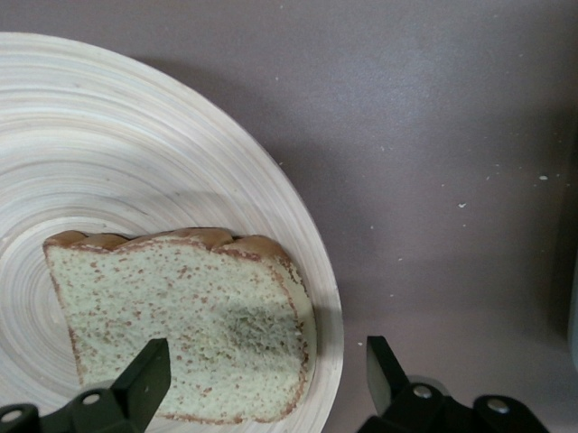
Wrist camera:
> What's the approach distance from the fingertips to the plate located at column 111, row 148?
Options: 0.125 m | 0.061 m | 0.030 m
0.030 m
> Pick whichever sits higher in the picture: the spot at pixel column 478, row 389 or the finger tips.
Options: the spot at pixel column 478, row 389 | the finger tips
the finger tips
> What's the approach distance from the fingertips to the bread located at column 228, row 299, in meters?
0.017 m
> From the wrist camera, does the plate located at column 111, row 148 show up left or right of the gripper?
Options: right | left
left
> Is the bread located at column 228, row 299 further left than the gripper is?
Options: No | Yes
Yes
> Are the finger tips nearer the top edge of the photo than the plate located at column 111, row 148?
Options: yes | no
no
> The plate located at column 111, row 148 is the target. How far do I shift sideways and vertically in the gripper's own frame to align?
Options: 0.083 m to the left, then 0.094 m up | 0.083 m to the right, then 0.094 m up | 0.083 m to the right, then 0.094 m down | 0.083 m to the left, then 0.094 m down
0.083 m to the left, then 0.094 m up
